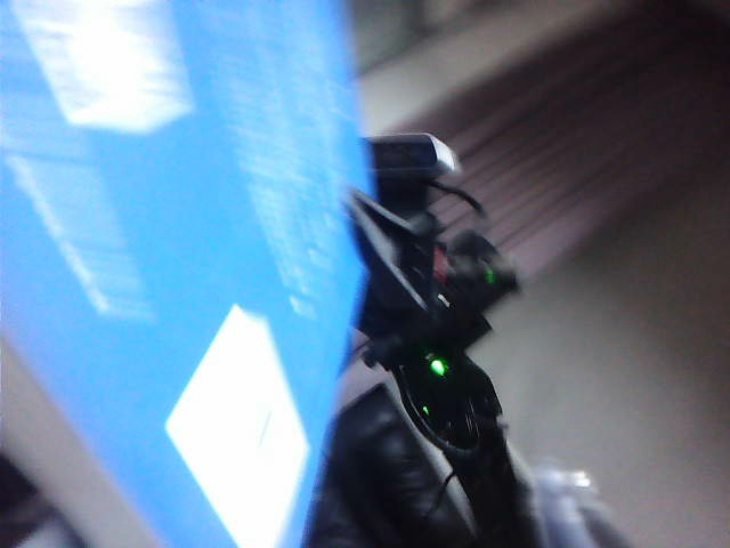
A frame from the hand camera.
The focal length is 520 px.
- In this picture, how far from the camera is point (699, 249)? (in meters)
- 1.315 m.
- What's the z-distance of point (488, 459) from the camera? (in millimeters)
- 423 mm.
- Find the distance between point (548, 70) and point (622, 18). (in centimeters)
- 29.8 cm.
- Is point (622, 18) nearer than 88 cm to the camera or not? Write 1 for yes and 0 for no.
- 0
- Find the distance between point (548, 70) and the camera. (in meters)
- 1.536 m.
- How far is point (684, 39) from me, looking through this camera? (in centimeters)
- 151.6 cm.
